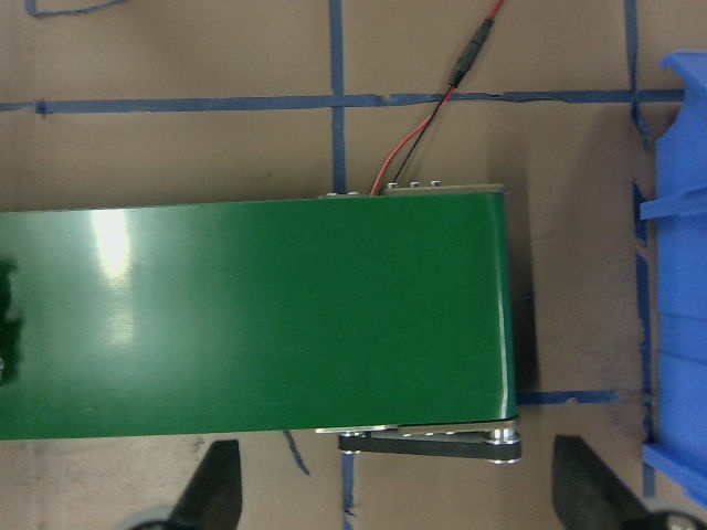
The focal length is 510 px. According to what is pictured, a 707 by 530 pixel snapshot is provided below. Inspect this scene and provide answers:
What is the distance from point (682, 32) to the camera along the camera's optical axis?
41.1cm

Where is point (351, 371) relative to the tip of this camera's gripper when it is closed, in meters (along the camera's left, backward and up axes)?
(0.014, -0.175, -0.012)

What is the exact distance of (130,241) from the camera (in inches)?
13.25

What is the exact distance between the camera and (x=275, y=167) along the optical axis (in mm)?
408

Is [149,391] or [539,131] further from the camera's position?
[539,131]

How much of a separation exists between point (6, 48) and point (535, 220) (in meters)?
0.444

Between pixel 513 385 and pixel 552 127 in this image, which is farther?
pixel 552 127

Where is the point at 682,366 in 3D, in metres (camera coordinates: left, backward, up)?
(-0.238, -0.372, -0.074)

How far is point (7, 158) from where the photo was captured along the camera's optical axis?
405 mm

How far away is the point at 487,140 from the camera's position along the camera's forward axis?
40.9 cm

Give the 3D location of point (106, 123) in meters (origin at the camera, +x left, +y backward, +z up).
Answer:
(0.198, -0.407, 0.113)

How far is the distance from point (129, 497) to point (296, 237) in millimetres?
254

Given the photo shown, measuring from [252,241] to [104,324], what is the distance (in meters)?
0.111

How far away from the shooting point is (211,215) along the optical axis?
0.337 metres

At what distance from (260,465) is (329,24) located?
1.162 feet

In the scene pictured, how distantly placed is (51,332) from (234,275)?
125 mm

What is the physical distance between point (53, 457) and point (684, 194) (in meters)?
0.507

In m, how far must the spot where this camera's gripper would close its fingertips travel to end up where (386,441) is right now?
0.202

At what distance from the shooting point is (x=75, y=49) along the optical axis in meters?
0.407

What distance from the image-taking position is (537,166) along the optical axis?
409mm

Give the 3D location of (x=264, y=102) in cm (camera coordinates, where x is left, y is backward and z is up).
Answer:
(7.2, -40.8, 13.0)

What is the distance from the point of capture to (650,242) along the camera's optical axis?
409 mm

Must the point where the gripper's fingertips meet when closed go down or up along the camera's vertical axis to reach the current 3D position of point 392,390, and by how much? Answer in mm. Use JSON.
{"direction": "down", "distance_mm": 24}

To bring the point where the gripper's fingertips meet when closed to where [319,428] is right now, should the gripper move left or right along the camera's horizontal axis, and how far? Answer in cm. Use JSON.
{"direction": "left", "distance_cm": 3.5}
